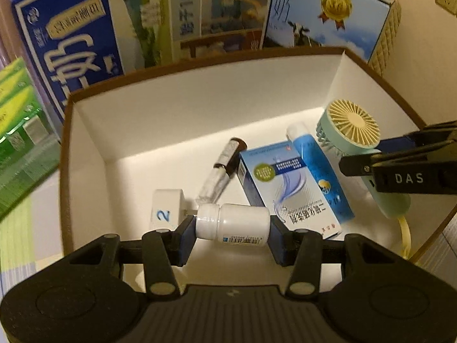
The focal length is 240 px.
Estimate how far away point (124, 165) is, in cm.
27.7
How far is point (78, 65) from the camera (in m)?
0.193
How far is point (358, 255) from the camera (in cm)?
7.4
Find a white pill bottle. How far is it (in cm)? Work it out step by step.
Position in the image: (228, 224)
Opposite edges: (231, 243), (234, 204)
Size in pixels = √((234 - 231)² + (243 - 204)²) = 39 px
Physical size ≈ 2.5 cm
Depth = focal length · physical size / size in pixels = 240 · 2.5 / 39 = 15.4 cm
